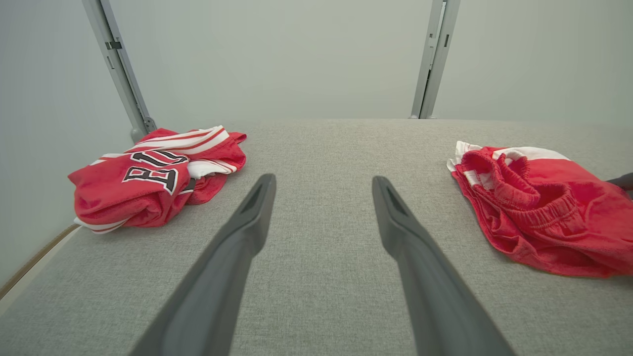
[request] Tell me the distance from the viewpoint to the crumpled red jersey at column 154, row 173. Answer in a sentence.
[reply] The distance between the camera and the crumpled red jersey at column 154, row 173 comes out to 23.8cm.
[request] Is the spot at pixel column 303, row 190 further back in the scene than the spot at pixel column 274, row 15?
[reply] no
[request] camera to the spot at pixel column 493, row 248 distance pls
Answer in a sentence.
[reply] The range from the camera to the spot at pixel column 493, row 248 is 22.4cm.
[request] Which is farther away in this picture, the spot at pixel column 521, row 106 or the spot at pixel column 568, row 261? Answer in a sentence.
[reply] Comparing the spot at pixel column 521, row 106 with the spot at pixel column 568, row 261, the object at greater depth is the spot at pixel column 521, row 106.
